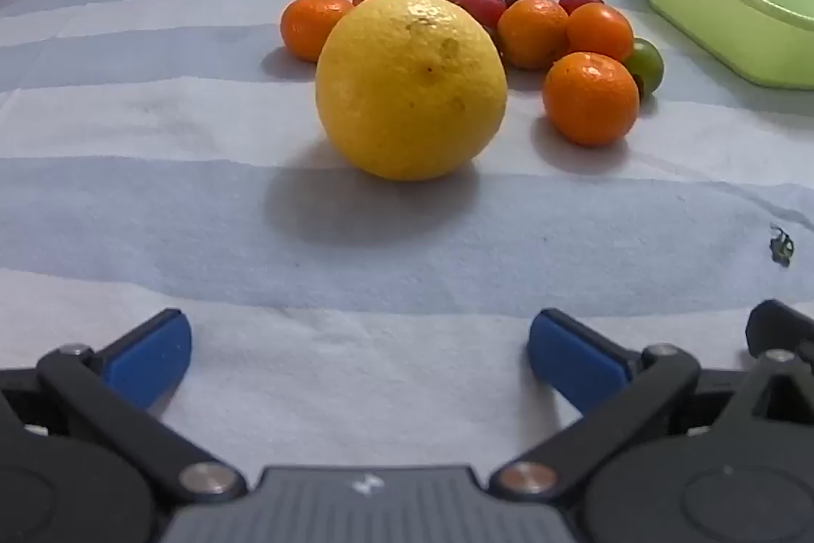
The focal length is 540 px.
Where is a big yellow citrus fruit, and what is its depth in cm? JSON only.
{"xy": [412, 83], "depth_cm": 16.0}
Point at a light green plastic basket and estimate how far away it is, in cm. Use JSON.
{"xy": [771, 20], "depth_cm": 21.5}
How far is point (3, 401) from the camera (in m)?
0.066
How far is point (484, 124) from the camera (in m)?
0.171
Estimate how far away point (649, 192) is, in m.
0.187
